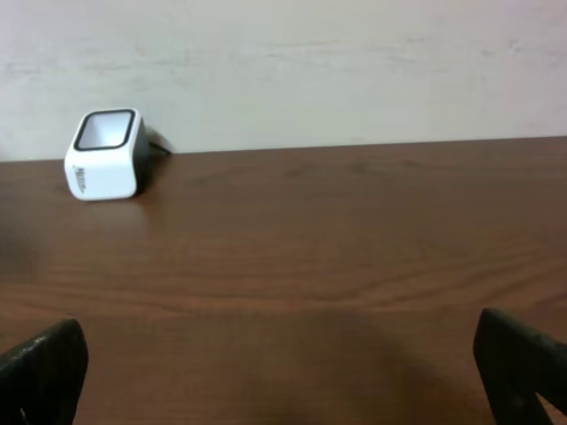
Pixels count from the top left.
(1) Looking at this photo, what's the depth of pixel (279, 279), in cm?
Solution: 35.1 centimeters.
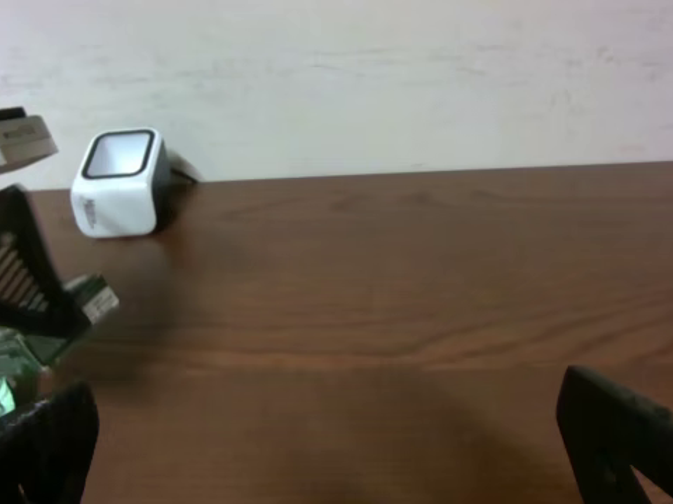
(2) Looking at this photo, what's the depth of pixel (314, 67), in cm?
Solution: 53.4 centimeters.
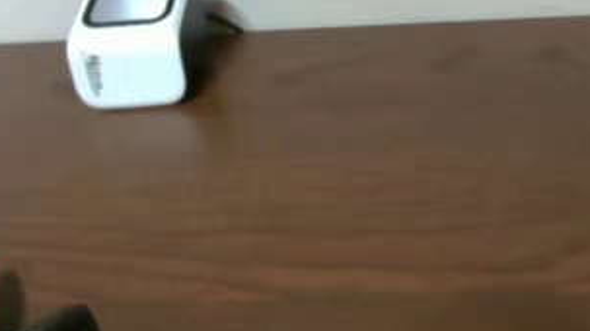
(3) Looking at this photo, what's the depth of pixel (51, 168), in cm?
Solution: 47.5 centimeters.
